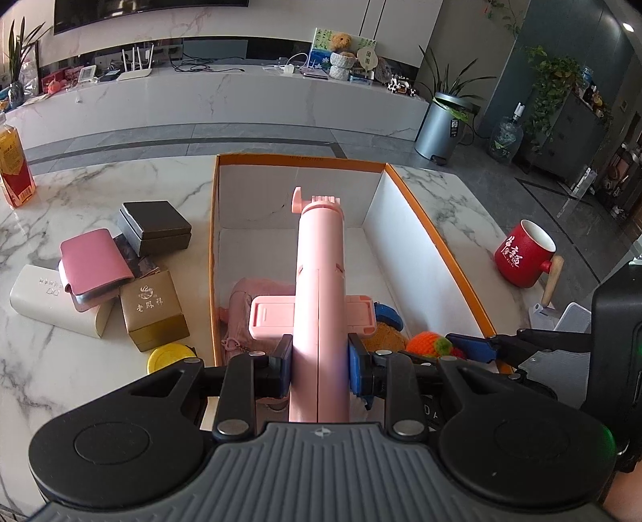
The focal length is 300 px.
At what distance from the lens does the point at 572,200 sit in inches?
88.61

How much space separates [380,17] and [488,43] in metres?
0.887

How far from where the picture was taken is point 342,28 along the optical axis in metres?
1.340

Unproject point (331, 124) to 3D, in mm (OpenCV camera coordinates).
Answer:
(57, -842, 1615)

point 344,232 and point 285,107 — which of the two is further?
point 285,107

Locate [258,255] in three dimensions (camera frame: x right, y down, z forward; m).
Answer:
(-0.077, -0.016, 0.359)

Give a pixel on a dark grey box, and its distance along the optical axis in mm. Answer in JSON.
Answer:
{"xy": [157, 227], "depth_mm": 293}

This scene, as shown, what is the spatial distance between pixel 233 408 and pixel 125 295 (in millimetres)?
239

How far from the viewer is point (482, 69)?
1.627m

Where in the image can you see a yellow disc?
(171, 355)

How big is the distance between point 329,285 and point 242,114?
161.1 cm

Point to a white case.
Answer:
(52,301)

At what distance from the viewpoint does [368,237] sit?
0.420 meters

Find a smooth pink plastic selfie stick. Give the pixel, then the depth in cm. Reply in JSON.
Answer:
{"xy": [321, 261], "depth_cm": 14.5}

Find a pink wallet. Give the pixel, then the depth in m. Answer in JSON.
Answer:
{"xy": [94, 261], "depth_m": 0.248}

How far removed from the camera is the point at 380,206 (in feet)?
1.237

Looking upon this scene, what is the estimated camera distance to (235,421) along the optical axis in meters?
0.062

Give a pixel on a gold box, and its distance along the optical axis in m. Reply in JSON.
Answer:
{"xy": [153, 309], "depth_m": 0.238}

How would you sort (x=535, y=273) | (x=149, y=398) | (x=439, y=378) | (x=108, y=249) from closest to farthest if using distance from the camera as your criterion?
(x=149, y=398), (x=439, y=378), (x=108, y=249), (x=535, y=273)

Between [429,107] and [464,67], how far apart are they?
57.2cm

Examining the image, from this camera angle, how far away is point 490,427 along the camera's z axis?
0.054 metres

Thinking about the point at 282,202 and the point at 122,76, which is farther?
the point at 122,76

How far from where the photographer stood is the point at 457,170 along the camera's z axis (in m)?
1.690
